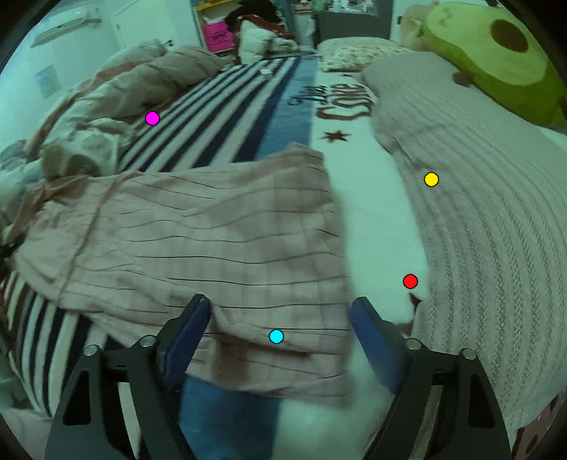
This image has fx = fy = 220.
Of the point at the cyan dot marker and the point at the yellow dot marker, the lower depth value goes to the point at the cyan dot marker.
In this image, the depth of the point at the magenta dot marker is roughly 0.518m.
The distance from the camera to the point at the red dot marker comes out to 0.131m.
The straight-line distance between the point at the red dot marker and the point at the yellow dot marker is 0.088m.
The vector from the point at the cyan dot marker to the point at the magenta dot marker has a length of 0.708m.
